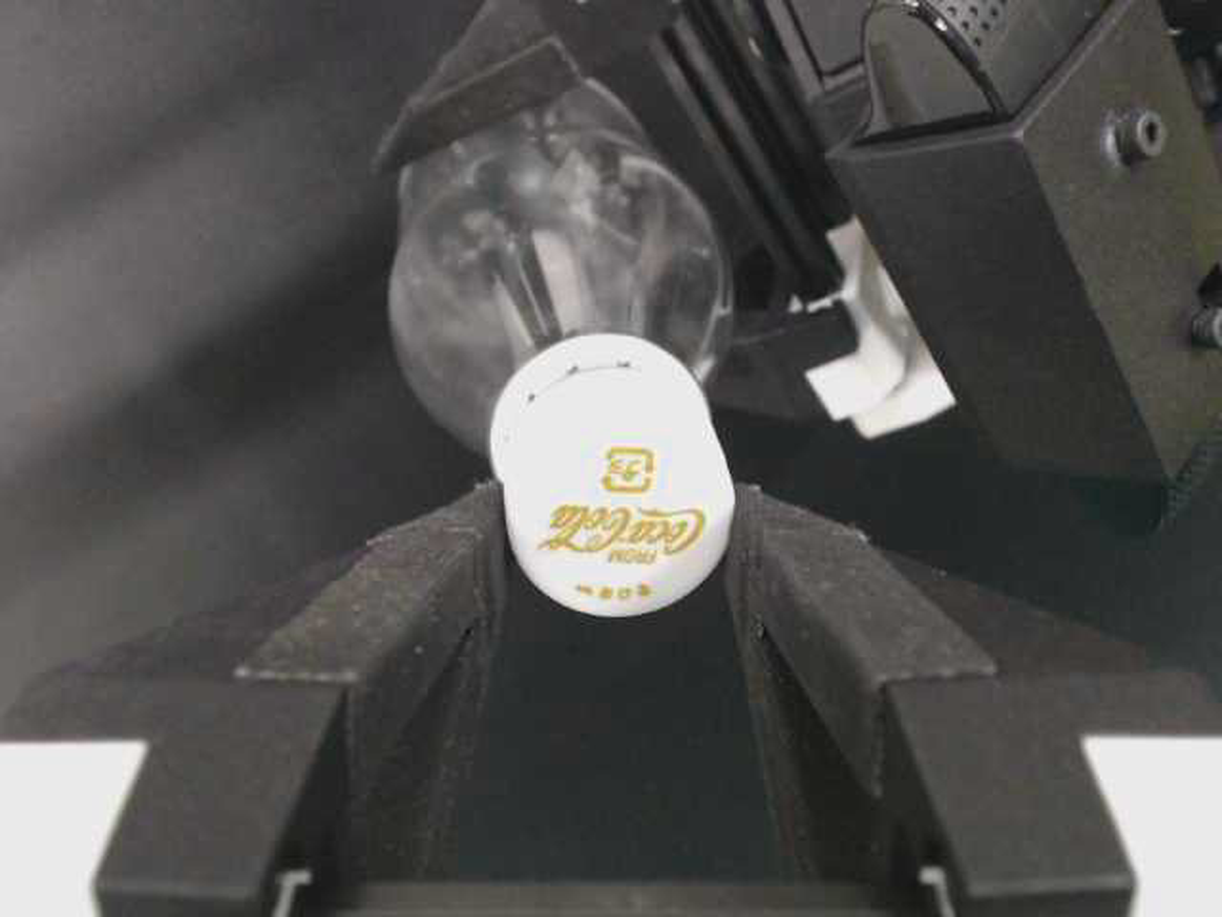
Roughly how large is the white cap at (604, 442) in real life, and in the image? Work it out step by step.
Actual size ≈ 3.9 cm
Edge pixels: (581, 336), (643, 612)
Size in the image = √((643 - 581)² + (612 - 336)²) = 283 px
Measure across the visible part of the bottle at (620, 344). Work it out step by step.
Actual size ≈ 5.9 cm
Edge pixels: (450, 430), (728, 290)
Size in the image = √((728 - 450)² + (430 - 290)²) = 311 px
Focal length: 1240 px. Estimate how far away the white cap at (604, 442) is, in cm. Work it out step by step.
Depth = focal length · actual size / size in the image = 1240 · 3.9 / 283 = 17.1 cm
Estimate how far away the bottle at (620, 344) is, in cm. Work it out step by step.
Depth = focal length · actual size / size in the image = 1240 · 5.9 / 311 = 23.5 cm
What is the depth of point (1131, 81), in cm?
15.8
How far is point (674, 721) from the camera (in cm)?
39.5
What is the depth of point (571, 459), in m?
0.155
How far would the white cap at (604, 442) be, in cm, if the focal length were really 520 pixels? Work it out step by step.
Depth = focal length · actual size / size in the image = 520 · 3.9 / 283 = 7.2 cm
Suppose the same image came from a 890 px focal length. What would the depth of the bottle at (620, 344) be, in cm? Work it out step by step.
Depth = focal length · actual size / size in the image = 890 · 5.9 / 311 = 16.9 cm
